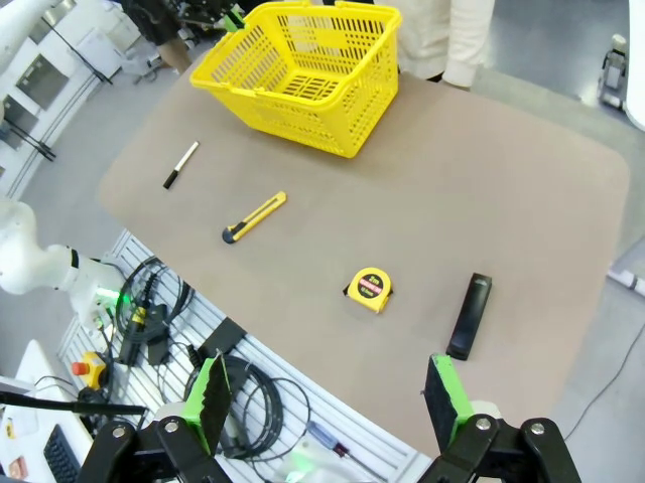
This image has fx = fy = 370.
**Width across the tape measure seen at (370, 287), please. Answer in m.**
0.062 m.

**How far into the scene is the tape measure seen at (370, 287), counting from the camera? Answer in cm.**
53.5 cm.

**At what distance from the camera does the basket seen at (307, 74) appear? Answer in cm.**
77.9 cm.

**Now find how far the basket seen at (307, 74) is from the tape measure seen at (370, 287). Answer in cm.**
52.9 cm.

